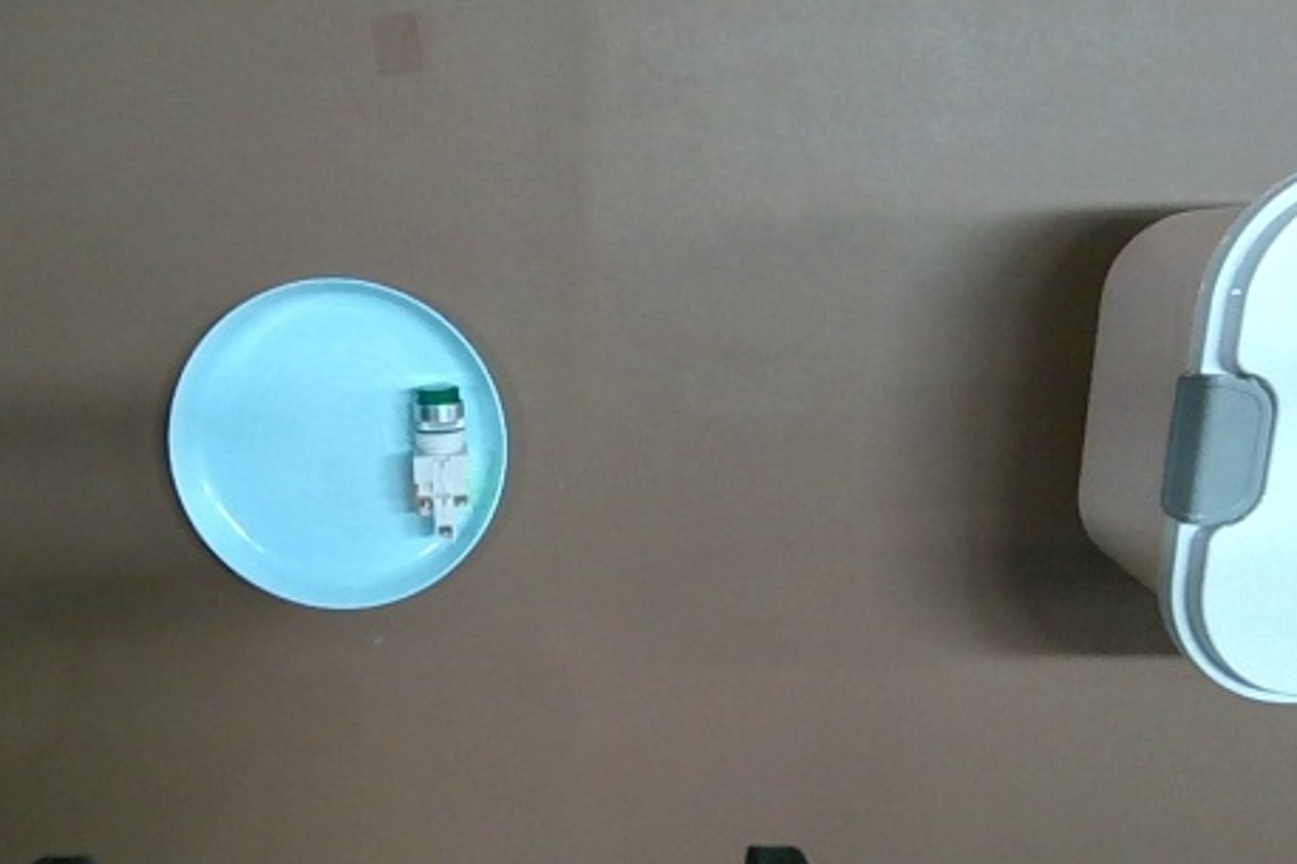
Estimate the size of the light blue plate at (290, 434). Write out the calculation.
Real size ≈ 18.4 cm
Opposite edges: (171, 443), (505, 443)
Size in pixels = 505 − 171 = 334 px
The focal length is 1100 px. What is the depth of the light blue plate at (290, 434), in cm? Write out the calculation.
Distance = focal length × real size ÷ size in pixels = 1100 × 18.4 ÷ 334 = 60.6 cm
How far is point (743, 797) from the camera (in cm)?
66.4
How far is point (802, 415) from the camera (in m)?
0.612
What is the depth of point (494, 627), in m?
0.640
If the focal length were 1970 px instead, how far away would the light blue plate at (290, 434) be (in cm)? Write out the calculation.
Distance = focal length × real size ÷ size in pixels = 1970 × 18.4 ÷ 334 = 108.5 cm
